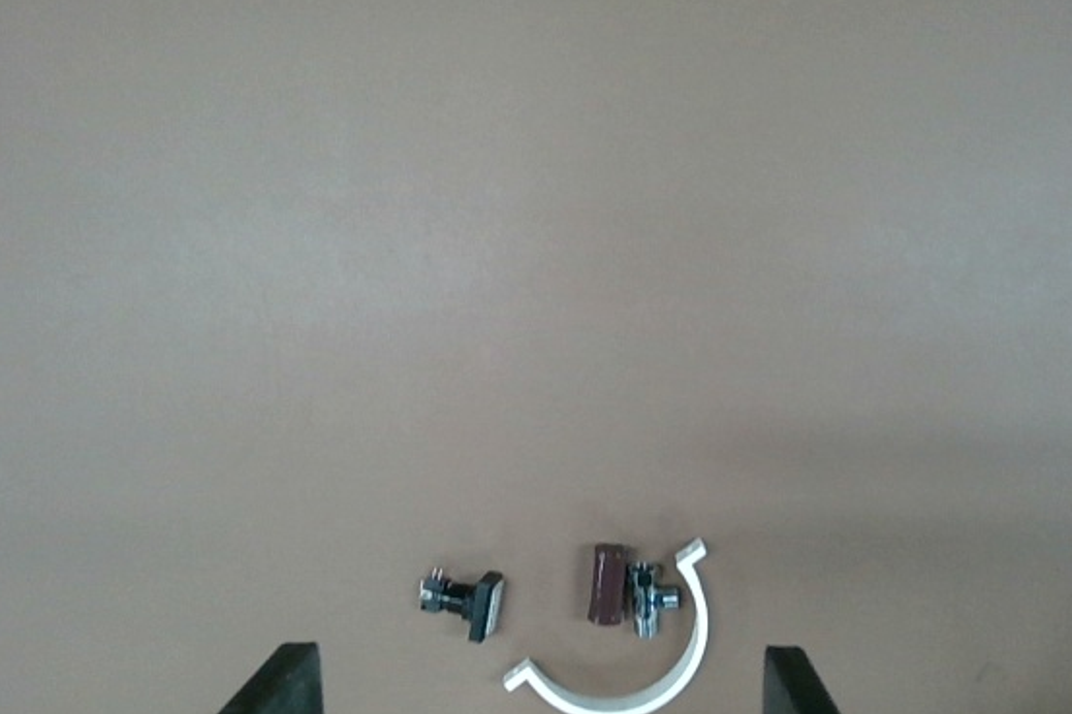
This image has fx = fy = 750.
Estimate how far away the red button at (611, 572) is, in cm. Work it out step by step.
Physical span ≈ 6.7 cm
Opposite edges: (607, 626), (614, 543)
Span in the image = √((614 - 607)² + (626 - 543)²) = 83 px
Distance from the camera = focal length × physical span / span in the image = 750 × 6.7 / 83 = 60.5 cm
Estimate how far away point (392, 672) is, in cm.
62.7
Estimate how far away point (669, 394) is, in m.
0.608
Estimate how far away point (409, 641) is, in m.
0.624
